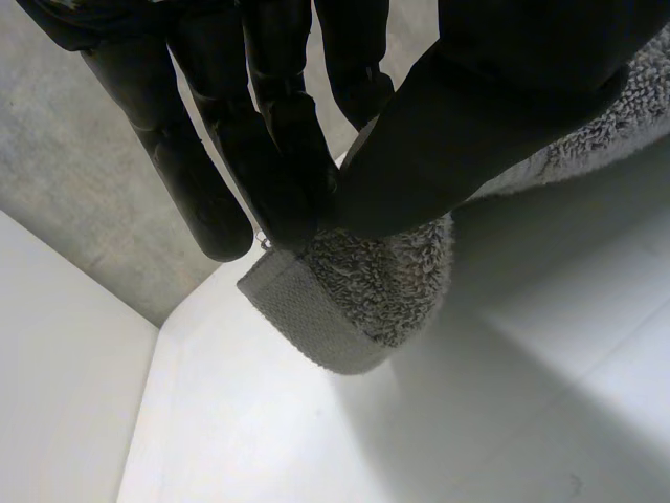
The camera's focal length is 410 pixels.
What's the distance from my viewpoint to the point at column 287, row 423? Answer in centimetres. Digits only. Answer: 28.3
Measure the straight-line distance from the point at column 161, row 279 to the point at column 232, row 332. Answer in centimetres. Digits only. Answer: 26.5
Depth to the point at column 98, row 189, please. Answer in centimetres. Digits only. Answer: 59.1
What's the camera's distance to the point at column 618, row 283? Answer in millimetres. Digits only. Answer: 185
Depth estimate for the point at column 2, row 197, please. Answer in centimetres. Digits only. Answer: 56.1
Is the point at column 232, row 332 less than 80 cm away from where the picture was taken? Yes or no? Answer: yes
